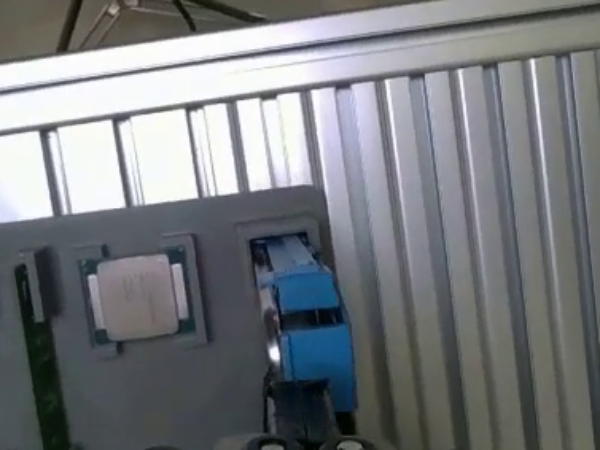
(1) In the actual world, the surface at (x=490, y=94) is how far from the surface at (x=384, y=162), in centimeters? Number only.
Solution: 7.1
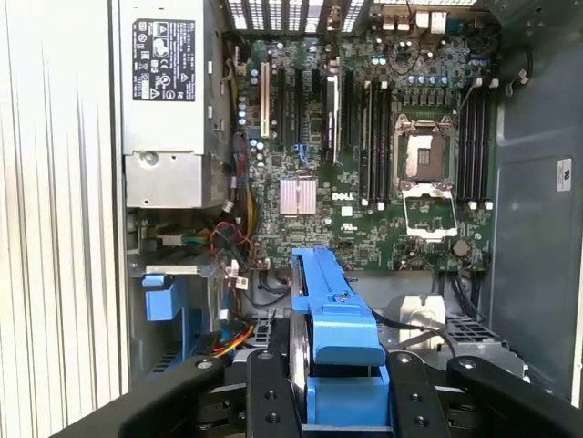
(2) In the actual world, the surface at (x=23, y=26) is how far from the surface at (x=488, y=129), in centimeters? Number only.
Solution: 60.2
